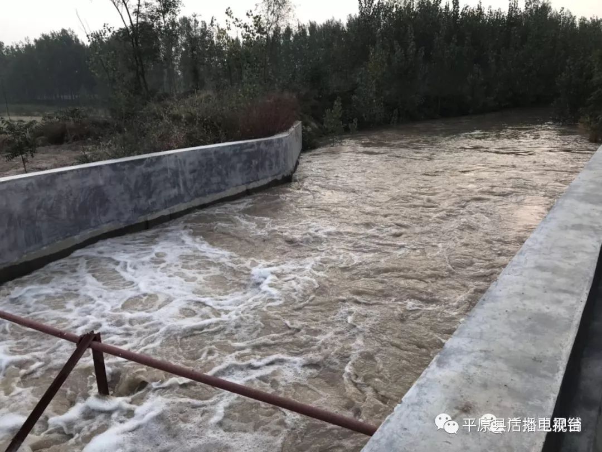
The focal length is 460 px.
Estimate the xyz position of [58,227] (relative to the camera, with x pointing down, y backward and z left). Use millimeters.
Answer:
(22, -5195, 2712)

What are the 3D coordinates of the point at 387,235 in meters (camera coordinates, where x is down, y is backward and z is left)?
(0.12, -5.94, -1.10)

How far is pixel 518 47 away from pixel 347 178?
69.4 feet

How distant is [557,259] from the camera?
95.4 inches

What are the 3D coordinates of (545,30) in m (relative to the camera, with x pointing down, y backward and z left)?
(-11.11, -26.47, -13.98)

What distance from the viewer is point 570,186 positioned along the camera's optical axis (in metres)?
3.89

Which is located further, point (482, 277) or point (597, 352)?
point (482, 277)

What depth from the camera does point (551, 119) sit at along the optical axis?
19891 millimetres

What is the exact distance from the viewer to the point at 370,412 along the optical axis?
2834 mm

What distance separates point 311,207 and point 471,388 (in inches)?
234

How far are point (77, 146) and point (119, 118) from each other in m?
1.96

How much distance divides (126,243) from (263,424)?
12.2 ft

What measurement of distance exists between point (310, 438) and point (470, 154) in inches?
423

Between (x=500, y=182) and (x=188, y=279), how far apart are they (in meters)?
6.33

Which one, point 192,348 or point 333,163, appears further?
point 333,163

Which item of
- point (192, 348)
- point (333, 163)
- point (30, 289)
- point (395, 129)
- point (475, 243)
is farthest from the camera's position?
point (395, 129)

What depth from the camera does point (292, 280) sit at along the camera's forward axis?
468 centimetres

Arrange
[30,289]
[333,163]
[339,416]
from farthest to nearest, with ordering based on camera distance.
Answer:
[333,163], [30,289], [339,416]

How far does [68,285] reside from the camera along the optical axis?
185 inches

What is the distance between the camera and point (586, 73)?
54.9 ft

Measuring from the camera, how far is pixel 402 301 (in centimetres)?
418

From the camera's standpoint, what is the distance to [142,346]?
11.8 feet

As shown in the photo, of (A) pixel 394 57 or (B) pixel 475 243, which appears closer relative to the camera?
(B) pixel 475 243
